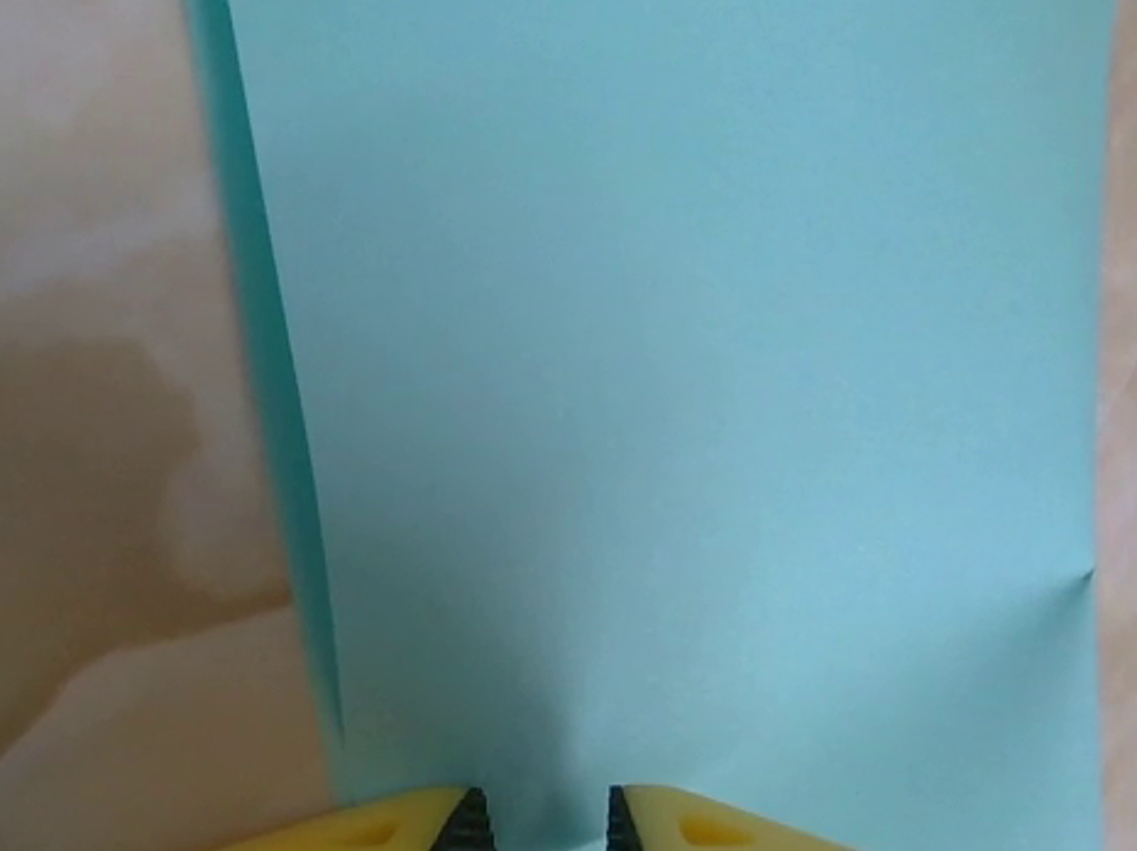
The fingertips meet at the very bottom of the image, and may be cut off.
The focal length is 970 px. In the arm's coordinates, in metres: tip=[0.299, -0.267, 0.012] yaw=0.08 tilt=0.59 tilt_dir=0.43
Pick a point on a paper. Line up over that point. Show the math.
Paper: at (680, 199)
Going straight down, the gripper lands at: (523, 817)
Error right in the image ≈ 0.017 m
Error up in the image ≈ 0.059 m
Image right, in the arm's axes = (cos(yaw), sin(yaw)) = (cos(0.08), sin(0.08)) = (0.997, 0.080)
Image up, in the arm's axes = (-sin(yaw), cos(yaw)) = (-0.080, 0.997)
Move = error right * image right + error up * image up = 0.017 * (0.997, 0.080) + 0.059 * (-0.080, 0.997) = (0.012, 0.060) m
Goal = tip + move = (0.299, -0.267) + (0.012, 0.060) = (0.311, -0.207) m
Length of the move = sqrt(0.012^2 + 0.060^2) = 0.061 m
Lined up before moving (within 0.02 m)? 0.061 >= 0.02, so no
